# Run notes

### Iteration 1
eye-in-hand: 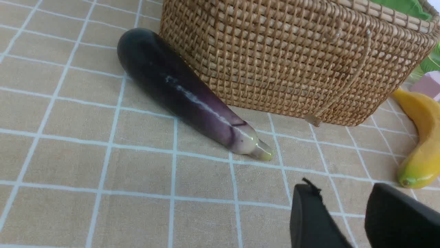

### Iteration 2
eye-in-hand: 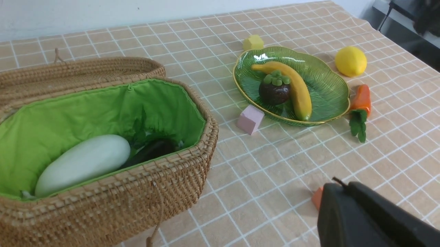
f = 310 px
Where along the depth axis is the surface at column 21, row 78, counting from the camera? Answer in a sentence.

The surface at column 21, row 78 sits 51.4 centimetres from the camera.

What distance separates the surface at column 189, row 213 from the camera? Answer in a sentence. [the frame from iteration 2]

The surface at column 189, row 213 has a depth from the camera of 44.9 centimetres.

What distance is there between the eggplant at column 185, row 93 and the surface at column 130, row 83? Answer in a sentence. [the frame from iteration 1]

Measured point to point, the eggplant at column 185, row 93 and the surface at column 130, row 83 are 6.7 centimetres apart.

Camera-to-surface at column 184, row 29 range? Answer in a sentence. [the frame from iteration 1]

From the lens, the surface at column 184, row 29 is about 27.1 centimetres away.

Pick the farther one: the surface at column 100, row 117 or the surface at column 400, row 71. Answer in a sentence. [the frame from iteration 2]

Of the two, the surface at column 100, row 117 and the surface at column 400, row 71, the farther is the surface at column 400, row 71.

